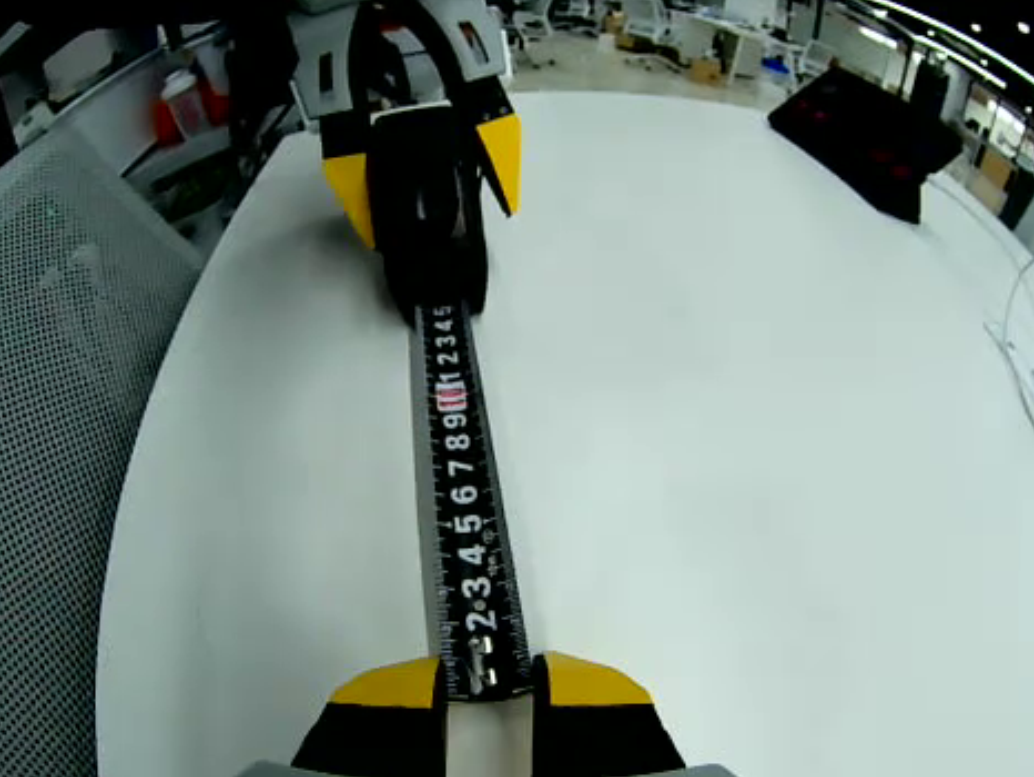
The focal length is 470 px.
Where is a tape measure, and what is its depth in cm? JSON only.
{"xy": [482, 649], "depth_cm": 11.6}
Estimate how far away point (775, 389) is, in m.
0.177
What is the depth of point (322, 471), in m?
0.167
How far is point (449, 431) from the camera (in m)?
0.162
